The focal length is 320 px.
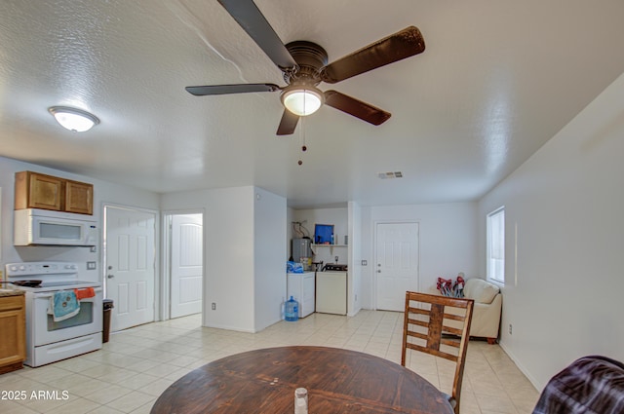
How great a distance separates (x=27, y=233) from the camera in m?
3.52

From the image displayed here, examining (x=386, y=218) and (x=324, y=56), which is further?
(x=386, y=218)

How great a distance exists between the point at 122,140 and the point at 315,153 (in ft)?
5.82

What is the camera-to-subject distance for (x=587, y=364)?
1.37 metres

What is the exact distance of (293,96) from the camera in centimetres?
143

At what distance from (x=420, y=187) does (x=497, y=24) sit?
370 cm

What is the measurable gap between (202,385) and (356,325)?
4375 millimetres

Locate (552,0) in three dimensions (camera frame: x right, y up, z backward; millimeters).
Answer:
(893, 768, -1186)

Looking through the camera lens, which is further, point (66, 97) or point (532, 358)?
point (532, 358)

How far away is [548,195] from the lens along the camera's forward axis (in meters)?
2.78

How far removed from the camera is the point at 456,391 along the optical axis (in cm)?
175

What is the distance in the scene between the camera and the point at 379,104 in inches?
82.3

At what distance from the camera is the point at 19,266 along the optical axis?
362 cm

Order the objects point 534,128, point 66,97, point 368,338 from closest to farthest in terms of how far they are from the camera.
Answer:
point 66,97 < point 534,128 < point 368,338

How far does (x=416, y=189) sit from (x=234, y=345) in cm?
351

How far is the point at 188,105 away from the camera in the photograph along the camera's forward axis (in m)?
2.12

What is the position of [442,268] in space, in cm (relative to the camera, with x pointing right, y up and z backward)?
(260, -123, -637)

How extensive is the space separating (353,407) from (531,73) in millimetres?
1844

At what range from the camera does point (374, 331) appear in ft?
16.6

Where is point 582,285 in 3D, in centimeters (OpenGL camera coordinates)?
(185, -54, -218)

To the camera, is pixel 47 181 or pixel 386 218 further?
pixel 386 218

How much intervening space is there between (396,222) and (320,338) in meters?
3.18

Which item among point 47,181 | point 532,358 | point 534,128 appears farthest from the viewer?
point 47,181
